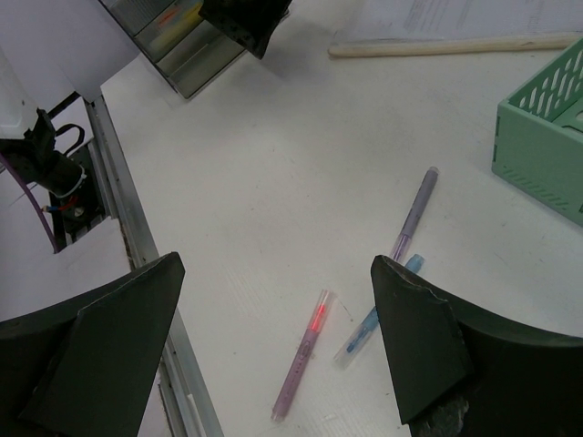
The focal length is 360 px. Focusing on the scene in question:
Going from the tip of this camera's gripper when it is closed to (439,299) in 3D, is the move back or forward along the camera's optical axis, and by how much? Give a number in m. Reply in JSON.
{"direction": "back", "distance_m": 0.053}

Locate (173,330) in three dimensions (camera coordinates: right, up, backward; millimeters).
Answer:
(-132, -119, -396)

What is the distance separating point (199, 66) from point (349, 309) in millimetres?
489

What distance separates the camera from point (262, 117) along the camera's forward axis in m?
0.51

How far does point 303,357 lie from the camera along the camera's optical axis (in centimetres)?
31.7

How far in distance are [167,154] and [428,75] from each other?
1.287 ft

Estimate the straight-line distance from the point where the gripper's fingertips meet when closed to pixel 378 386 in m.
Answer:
0.20

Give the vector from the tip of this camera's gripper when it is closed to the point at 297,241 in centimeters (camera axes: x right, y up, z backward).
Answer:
(1.2, -0.3, -23.8)

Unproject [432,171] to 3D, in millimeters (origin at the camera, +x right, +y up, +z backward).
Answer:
(141, 53, -357)

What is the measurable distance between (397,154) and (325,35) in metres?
0.28

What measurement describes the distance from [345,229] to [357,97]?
0.629ft

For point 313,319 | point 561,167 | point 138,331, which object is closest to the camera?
point 138,331

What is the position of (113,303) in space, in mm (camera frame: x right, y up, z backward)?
(-47, -21, -93)

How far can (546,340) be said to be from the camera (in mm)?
64

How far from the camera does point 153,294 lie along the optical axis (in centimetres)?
11.9

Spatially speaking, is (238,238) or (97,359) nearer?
(97,359)

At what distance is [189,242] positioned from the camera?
44.9 cm

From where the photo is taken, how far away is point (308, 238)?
1.261 feet

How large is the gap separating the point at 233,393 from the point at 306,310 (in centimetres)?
10.3

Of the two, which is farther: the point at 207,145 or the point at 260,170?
the point at 207,145

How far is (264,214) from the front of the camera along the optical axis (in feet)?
1.39

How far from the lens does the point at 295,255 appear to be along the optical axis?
380mm

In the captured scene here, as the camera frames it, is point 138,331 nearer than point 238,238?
Yes

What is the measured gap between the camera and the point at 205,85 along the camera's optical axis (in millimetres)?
618

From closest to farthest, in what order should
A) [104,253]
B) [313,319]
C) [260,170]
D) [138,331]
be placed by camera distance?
[138,331]
[313,319]
[260,170]
[104,253]

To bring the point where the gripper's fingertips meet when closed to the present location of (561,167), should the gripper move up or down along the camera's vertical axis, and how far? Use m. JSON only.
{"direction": "up", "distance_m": 0.059}

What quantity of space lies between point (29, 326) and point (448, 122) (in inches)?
16.05
